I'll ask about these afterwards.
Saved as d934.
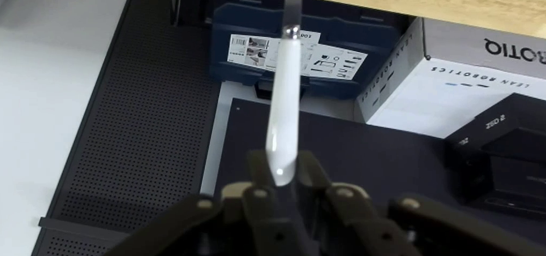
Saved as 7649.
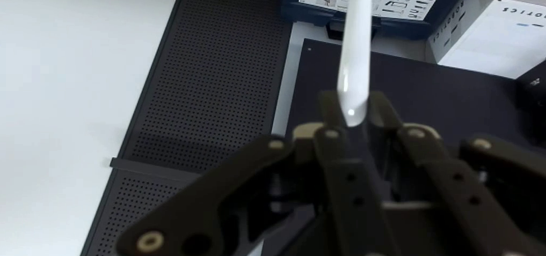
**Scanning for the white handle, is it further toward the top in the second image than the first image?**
yes

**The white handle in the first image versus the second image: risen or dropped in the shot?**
dropped

